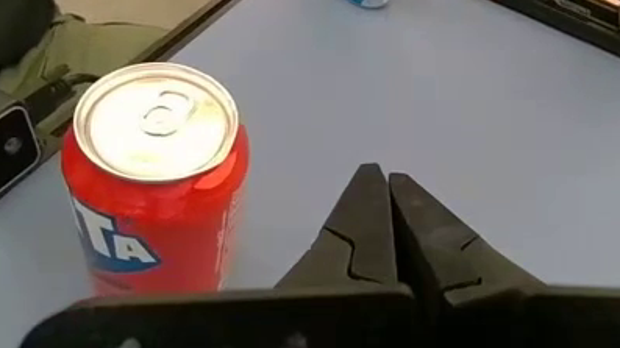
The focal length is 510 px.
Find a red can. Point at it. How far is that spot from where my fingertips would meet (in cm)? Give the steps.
Where the fingertips would meet: at (392, 195), depth ~ 10.9 cm
Red can: at (156, 142), depth ~ 17.0 cm
Ahead = object depth - fingertip depth = 17.0 - 10.9 = 6.1 cm
Right of the fingertips ~ -7.3 cm
Down from the fingertips ~ -0.7 cm
Total distance = sqrt(ahead**2 + right**2 + down**2) = sqrt(6.1**2 + (-7.3)**2 + (-0.7)**2) = 9.5 cm
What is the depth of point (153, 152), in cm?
16.7
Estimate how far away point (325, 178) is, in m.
0.32
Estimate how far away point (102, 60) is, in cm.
34.6
